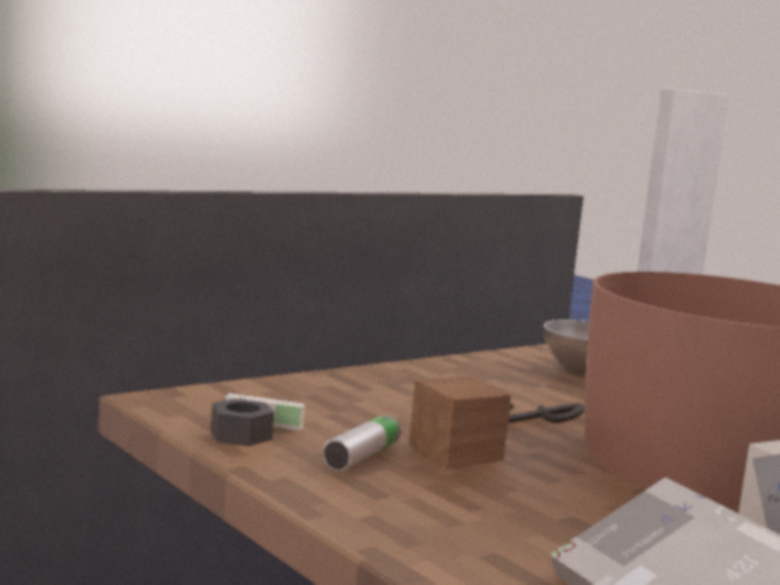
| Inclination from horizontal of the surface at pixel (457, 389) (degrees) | 0 |
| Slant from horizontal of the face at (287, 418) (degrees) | 90 |
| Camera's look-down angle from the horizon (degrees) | 11 |
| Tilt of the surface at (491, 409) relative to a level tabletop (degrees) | 90 |
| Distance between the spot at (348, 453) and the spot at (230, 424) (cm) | 8.8 |
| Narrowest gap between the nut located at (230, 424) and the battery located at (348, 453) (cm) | 5.2 |
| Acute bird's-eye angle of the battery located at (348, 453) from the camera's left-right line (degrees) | 62 |
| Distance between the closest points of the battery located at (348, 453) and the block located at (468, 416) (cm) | 0.8 |
